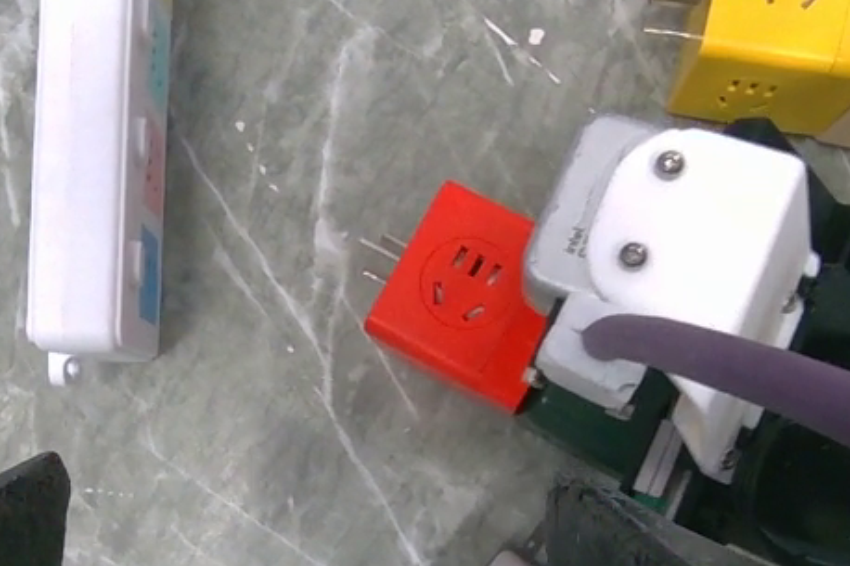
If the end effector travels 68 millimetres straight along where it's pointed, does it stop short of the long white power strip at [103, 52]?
Yes.
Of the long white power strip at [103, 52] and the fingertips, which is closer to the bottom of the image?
The fingertips.
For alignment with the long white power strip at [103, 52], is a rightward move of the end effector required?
No.
